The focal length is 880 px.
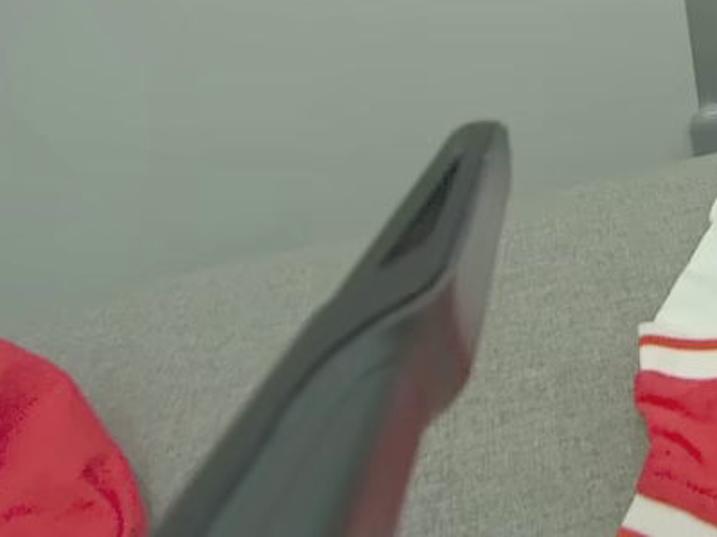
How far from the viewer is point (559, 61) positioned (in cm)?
66.0

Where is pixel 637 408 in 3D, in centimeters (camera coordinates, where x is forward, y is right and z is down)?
(27.3, 8.4, 4.5)

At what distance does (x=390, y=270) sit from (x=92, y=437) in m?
0.253

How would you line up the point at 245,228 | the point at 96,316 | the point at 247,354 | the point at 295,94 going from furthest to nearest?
the point at 245,228 → the point at 295,94 → the point at 96,316 → the point at 247,354

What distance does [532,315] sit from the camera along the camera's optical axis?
1.079ft

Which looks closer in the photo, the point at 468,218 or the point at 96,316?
the point at 468,218

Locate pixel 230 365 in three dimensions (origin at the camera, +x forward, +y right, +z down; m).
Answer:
(0.369, -0.044, 0.034)

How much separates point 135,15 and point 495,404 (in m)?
0.479

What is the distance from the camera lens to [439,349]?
0.087 m

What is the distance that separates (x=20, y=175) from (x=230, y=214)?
14.9 cm

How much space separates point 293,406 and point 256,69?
0.635m

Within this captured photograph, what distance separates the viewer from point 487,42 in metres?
0.657

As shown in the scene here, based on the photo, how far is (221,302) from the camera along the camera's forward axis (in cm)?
41.3

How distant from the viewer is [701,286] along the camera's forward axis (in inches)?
11.37

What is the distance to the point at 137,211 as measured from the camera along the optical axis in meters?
0.766

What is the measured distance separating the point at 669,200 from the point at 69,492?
0.236m

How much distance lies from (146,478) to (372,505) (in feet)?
0.869

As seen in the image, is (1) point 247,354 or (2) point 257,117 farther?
(2) point 257,117

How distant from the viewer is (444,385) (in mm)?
91

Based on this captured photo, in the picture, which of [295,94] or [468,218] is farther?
[295,94]

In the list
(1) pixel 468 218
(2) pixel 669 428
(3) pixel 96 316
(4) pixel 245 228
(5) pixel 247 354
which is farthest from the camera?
(4) pixel 245 228

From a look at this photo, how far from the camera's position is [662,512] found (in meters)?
0.225

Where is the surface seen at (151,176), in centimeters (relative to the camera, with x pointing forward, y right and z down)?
(74.7, -15.1, -7.3)
